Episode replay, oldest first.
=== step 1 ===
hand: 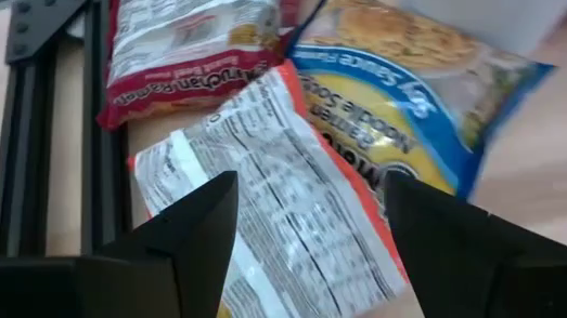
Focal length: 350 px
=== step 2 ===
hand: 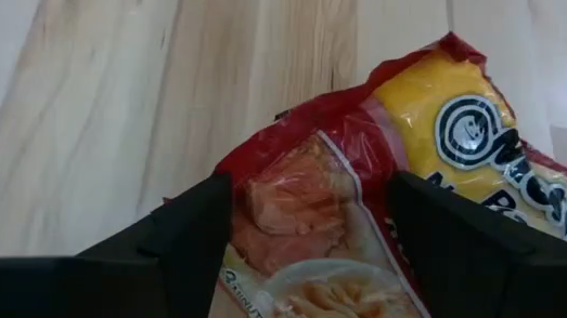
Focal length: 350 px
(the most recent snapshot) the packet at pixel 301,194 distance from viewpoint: 10 centimetres.
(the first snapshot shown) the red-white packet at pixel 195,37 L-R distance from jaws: 6 centimetres left.
